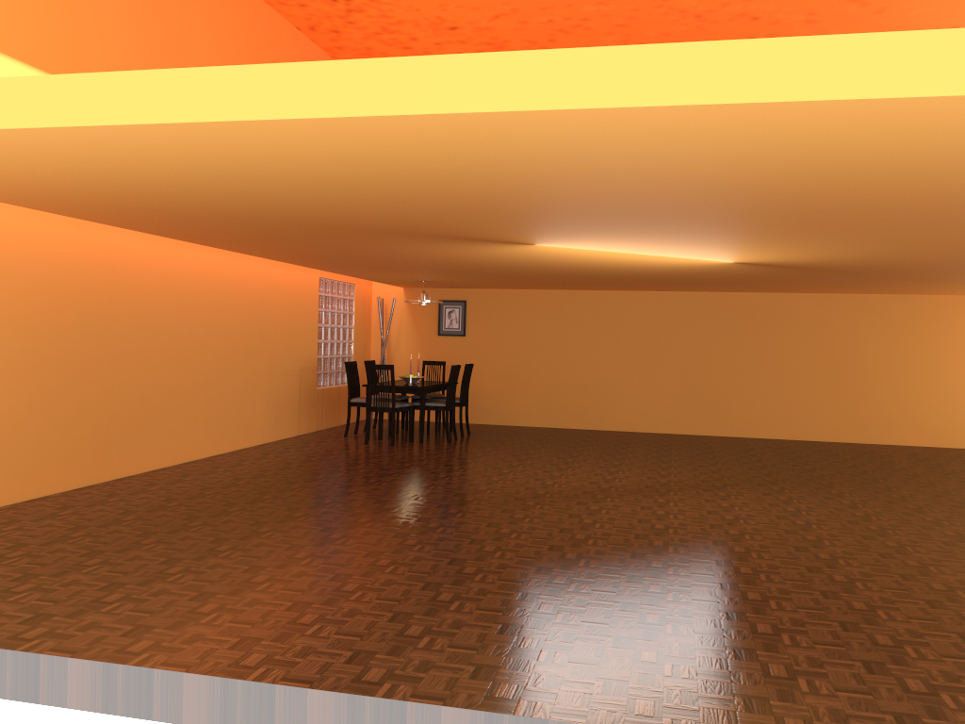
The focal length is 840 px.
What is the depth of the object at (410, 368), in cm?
880.9
